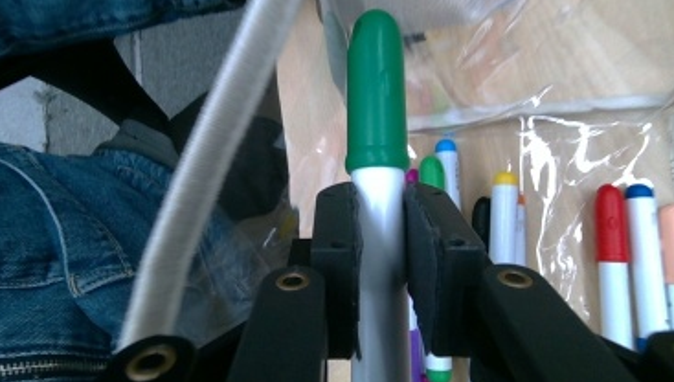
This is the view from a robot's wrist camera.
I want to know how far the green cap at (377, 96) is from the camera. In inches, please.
4 inches.
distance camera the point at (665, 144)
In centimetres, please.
25 centimetres.
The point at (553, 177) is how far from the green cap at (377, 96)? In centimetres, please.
20 centimetres.
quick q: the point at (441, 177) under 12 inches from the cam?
Yes.
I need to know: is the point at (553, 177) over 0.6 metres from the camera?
No.
